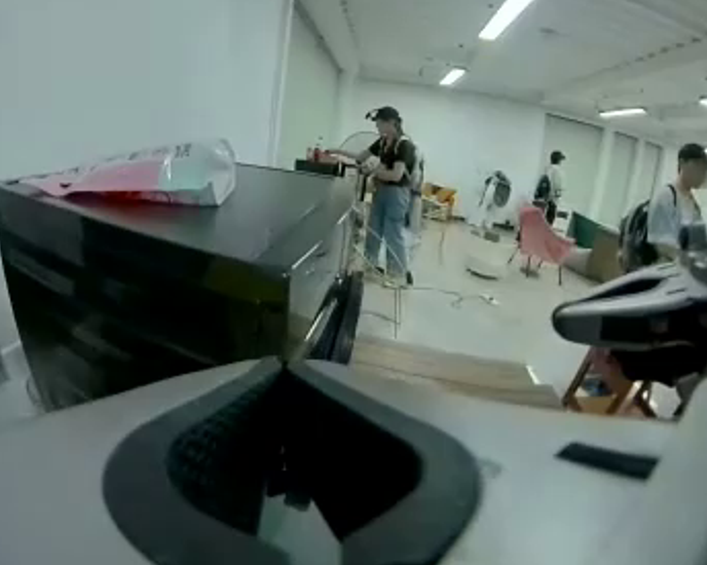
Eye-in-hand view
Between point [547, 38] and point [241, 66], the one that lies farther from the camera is point [547, 38].
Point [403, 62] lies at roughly one hundred eighty-four inches from the camera.
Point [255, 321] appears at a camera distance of ten inches.
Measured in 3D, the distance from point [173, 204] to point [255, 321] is eight inches.
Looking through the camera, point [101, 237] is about ten inches away.
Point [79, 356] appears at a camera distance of thirteen inches.
